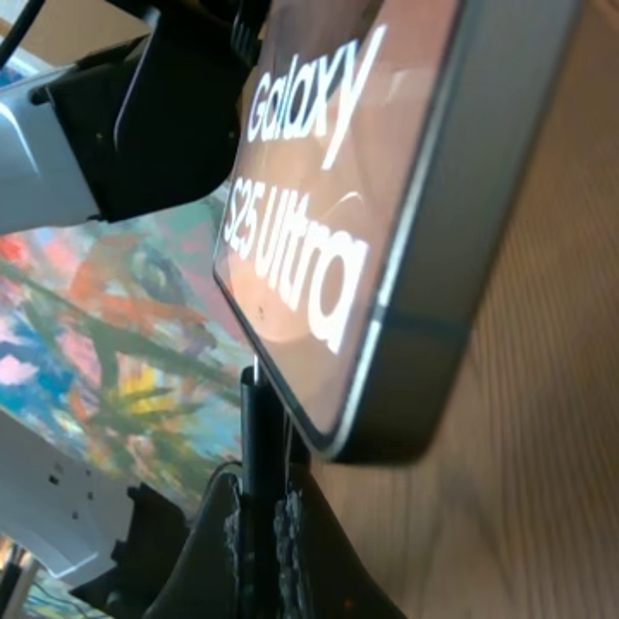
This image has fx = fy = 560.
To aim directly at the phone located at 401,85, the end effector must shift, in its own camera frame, up.
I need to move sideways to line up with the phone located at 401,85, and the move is 13 millimeters to the right.
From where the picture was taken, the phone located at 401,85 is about 44 millimeters away.
